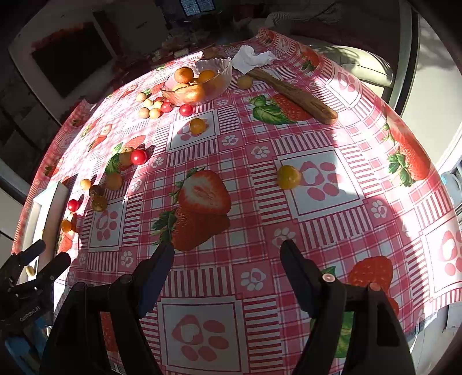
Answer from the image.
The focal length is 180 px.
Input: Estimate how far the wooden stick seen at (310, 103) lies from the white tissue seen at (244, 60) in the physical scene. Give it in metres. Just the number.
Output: 0.181
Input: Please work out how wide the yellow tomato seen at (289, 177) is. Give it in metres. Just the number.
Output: 0.021
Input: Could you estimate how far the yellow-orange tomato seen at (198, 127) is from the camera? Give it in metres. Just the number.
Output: 0.209
